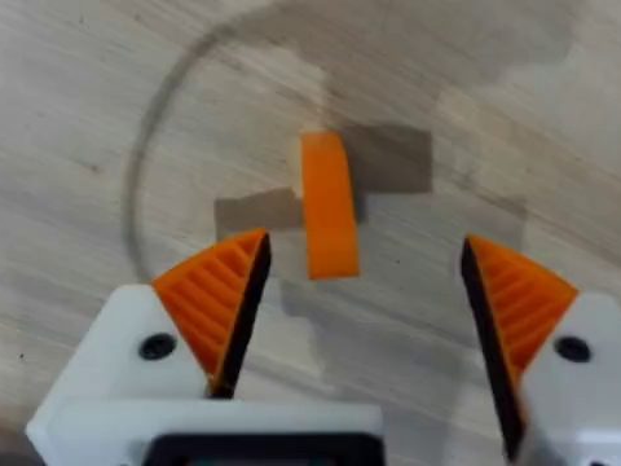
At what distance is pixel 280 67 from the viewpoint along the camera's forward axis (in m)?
0.232

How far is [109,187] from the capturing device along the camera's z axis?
253mm

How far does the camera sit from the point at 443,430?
1.049ft

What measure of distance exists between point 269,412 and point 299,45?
0.571 ft

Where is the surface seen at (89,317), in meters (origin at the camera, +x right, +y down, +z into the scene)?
(-0.124, 0.048, 0.281)

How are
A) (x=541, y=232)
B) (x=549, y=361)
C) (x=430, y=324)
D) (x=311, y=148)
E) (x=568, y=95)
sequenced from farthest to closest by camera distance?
1. (x=430, y=324)
2. (x=541, y=232)
3. (x=568, y=95)
4. (x=311, y=148)
5. (x=549, y=361)

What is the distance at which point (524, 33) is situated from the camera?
0.226 m

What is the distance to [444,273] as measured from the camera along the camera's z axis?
10.83 inches

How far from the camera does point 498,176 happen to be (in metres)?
0.253

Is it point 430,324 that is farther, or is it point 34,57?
point 430,324

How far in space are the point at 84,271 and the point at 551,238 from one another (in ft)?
0.868

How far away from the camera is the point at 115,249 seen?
0.872ft

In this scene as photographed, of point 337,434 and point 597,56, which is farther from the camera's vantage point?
point 597,56

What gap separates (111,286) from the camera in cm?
27.5

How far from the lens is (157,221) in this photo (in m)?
0.260

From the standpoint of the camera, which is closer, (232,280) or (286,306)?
(232,280)

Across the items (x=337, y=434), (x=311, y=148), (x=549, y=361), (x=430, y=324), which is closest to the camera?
(x=337, y=434)

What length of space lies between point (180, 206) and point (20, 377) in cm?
14.7

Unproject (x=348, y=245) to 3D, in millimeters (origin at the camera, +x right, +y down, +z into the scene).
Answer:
(15, 5, 178)

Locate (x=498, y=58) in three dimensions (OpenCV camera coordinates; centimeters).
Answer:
(9.5, -8.8, 23.0)

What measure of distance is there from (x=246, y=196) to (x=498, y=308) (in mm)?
143

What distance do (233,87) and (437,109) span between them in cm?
10.4

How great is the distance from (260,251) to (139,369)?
67 mm
